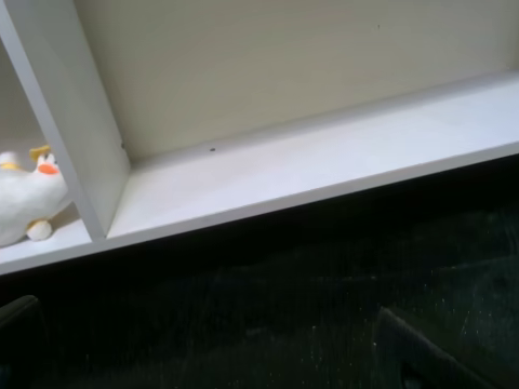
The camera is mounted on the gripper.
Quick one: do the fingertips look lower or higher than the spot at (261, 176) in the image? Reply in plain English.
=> In the image, the fingertips appear lower than the spot at (261, 176).
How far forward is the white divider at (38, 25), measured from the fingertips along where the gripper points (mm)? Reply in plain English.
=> The remaining forward travel before the fingers are even with the white divider at (38, 25) is 233 mm.
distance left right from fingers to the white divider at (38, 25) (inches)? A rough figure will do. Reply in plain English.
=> Measured sideways from the fingers, the position of the white divider at (38, 25) is 6 in to the left.
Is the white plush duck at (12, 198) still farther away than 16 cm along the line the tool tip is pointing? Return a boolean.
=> true
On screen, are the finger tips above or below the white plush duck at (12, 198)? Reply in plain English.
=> The finger tips appear below the white plush duck at (12, 198) in the shot.
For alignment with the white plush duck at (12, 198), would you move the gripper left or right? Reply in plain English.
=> From the hand's current position, the white plush duck at (12, 198) is to the left.
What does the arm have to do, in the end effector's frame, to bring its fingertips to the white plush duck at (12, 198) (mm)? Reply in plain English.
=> The TCP reaches the white plush duck at (12, 198) after a tool-frame translation of 187 mm to the left, 79 mm down and 206 mm forward.
